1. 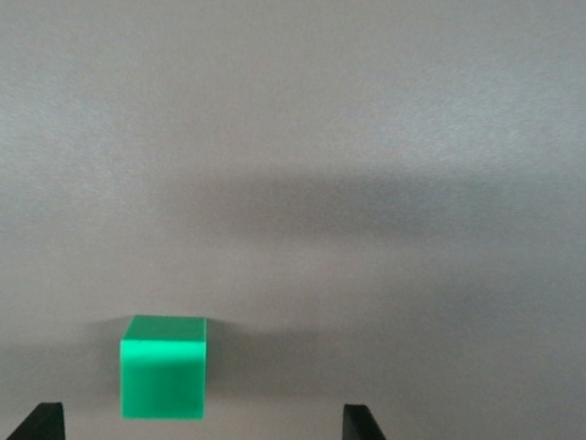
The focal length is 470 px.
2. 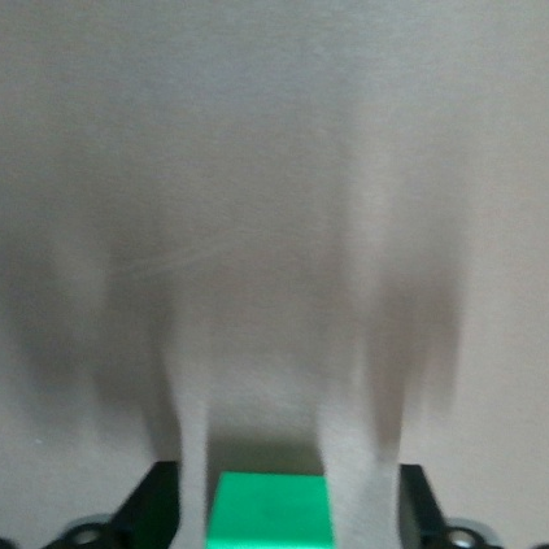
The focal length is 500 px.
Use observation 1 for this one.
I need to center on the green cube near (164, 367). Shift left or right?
Left, that's it.
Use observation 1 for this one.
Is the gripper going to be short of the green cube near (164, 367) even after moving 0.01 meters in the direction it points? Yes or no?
yes
